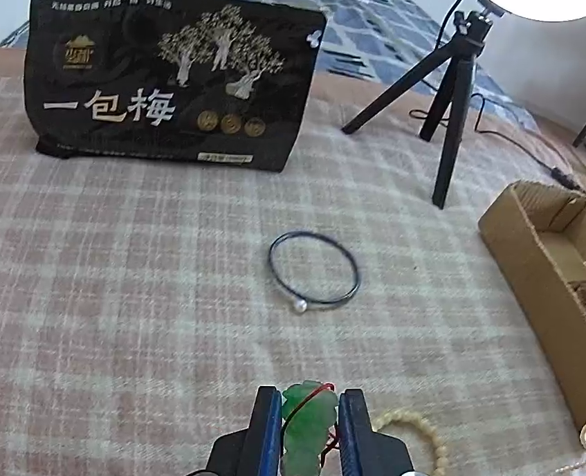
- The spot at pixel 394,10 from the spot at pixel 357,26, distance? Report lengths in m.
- approximately 0.398 meters
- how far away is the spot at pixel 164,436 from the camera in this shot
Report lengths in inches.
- approximately 8.1 inches
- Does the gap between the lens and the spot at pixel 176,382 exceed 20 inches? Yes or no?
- no
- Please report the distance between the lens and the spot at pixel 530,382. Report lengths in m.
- approximately 0.290 meters
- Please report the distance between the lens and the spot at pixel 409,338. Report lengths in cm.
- approximately 29.1 centimeters
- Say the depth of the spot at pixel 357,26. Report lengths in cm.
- approximately 85.9 centimeters
